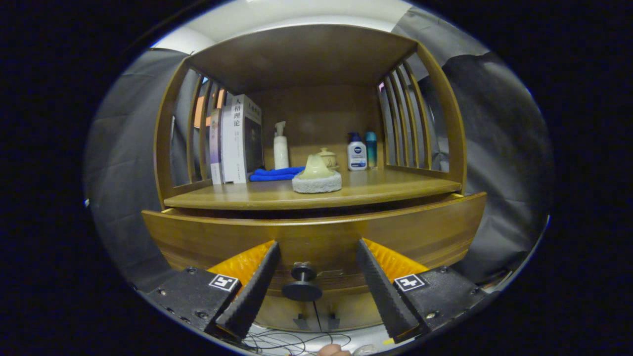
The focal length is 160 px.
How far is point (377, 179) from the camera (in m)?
0.307
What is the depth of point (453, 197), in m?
0.193
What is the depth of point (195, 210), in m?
0.195
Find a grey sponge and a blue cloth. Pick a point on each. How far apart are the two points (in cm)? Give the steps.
Grey sponge: pixel (326, 184), depth ≈ 21.8 cm
Blue cloth: pixel (278, 174), depth ≈ 38.6 cm
Gap across the image ≈ 11.5 cm
Depth gap = 38.6 - 21.8 = 16.8 cm
Distance = √(gap across the image² + depth gap²) = √(11.5² + 16.8²) = 20.4 cm
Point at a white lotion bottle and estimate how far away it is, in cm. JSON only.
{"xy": [280, 142], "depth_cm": 47.1}
